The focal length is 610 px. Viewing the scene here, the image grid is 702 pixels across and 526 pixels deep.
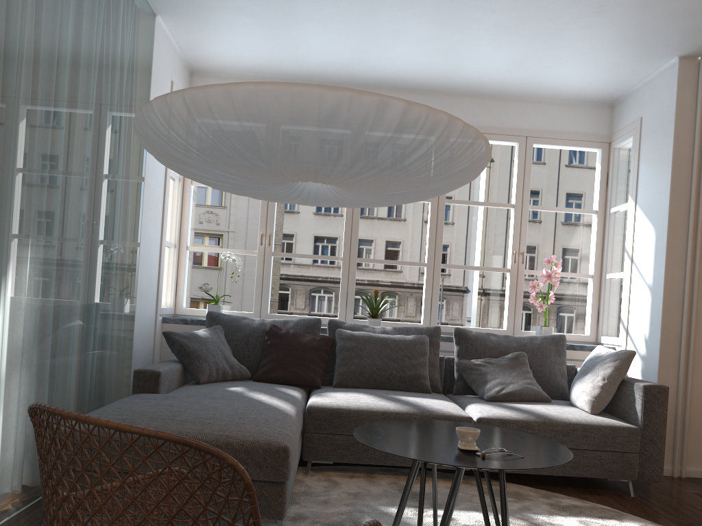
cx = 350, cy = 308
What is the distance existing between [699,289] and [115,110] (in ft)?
12.5

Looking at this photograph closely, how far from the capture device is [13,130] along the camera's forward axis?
2.34 meters

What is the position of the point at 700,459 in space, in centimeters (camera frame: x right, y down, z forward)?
(233, 100, 404)

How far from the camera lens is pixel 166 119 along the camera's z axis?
208 cm

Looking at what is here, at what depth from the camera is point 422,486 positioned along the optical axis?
7.49 feet

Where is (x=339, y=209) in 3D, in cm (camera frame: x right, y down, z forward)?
(-113, -997, 6080)

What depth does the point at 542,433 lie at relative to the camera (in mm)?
3419

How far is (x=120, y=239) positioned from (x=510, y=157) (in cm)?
5423

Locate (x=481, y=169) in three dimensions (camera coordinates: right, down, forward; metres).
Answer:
(0.54, -0.57, 2.50)

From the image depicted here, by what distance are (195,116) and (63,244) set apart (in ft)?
4.04

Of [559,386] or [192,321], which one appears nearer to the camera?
[559,386]

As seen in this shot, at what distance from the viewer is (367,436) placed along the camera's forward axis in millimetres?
2351

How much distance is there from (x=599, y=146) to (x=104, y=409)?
426cm

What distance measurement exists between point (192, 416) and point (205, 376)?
3.57ft

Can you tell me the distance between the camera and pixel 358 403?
349 centimetres

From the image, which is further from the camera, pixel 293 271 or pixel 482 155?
pixel 293 271

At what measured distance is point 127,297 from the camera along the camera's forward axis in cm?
376

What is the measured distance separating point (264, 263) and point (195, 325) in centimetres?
76

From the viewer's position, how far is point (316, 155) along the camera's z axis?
2068 mm

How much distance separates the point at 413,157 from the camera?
2127 mm

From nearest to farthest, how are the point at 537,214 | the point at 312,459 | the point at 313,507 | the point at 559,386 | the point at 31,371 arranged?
the point at 31,371, the point at 313,507, the point at 312,459, the point at 559,386, the point at 537,214

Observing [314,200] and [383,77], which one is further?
[383,77]

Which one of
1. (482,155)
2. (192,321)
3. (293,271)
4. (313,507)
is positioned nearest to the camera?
(482,155)
